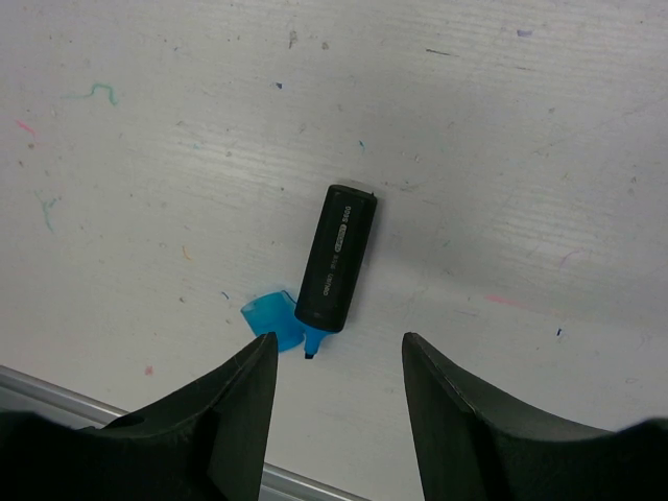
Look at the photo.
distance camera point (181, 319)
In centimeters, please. 25.8 cm
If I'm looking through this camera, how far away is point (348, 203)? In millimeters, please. 190 mm
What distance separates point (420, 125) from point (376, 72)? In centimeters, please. 3.0 cm
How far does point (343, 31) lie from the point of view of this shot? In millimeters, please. 173 mm
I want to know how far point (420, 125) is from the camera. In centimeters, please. 18.0 cm
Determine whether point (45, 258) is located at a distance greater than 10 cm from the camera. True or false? True
